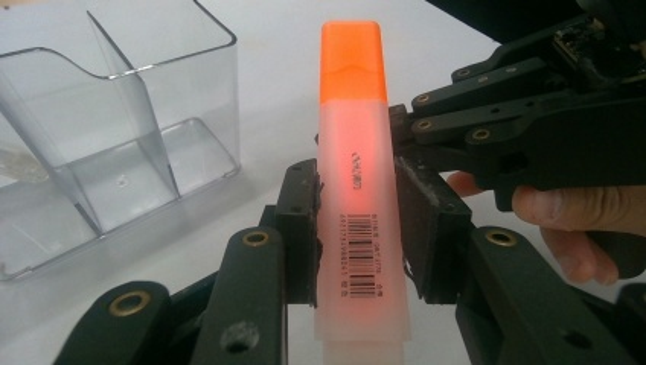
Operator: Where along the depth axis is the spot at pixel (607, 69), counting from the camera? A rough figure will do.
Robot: The depth of the spot at pixel (607, 69) is 10 cm.
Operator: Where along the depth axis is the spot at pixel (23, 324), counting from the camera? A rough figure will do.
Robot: The depth of the spot at pixel (23, 324) is 14 cm.
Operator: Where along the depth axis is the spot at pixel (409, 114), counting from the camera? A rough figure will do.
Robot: The depth of the spot at pixel (409, 114) is 14 cm.
